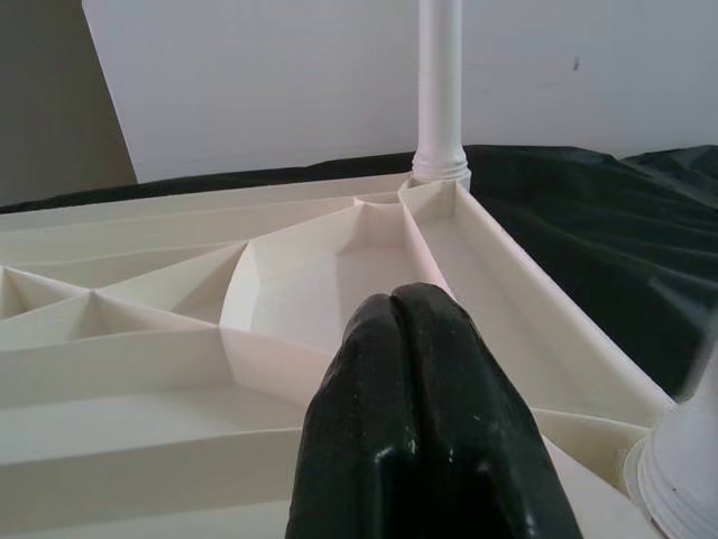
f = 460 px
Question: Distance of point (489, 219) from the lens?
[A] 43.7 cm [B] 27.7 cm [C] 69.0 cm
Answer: B

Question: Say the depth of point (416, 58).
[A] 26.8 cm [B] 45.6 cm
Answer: B

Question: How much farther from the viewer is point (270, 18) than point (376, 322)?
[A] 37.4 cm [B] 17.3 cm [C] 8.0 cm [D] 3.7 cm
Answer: A

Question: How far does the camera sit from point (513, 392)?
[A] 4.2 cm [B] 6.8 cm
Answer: B

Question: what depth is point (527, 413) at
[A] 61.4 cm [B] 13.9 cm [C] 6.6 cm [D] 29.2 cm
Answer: C

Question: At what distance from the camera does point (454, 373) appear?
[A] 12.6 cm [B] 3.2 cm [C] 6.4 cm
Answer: C

